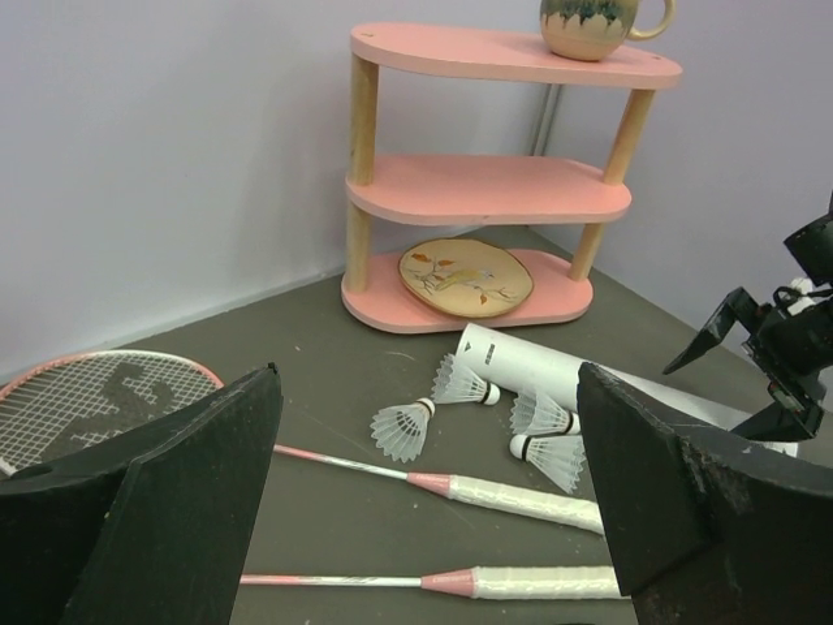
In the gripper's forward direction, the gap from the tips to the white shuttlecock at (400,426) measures 7.0 inches.
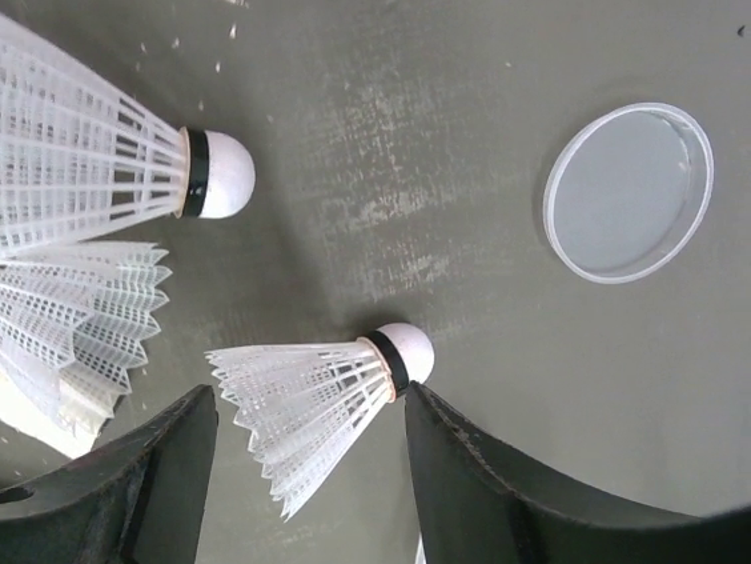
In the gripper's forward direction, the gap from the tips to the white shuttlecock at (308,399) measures 0.6 inches.
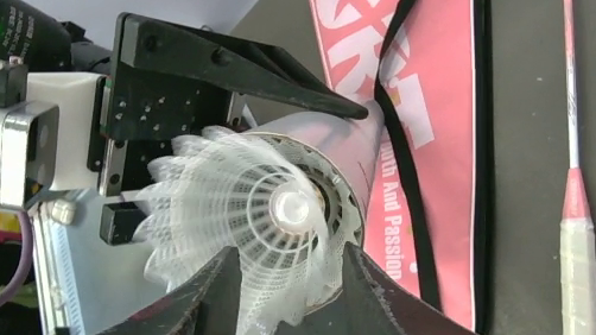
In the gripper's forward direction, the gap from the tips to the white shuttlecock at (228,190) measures 1.2 inches.
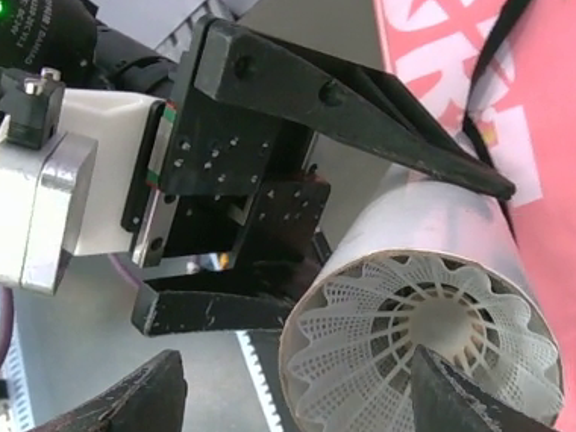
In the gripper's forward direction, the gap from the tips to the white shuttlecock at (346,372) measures 0.2 inches.
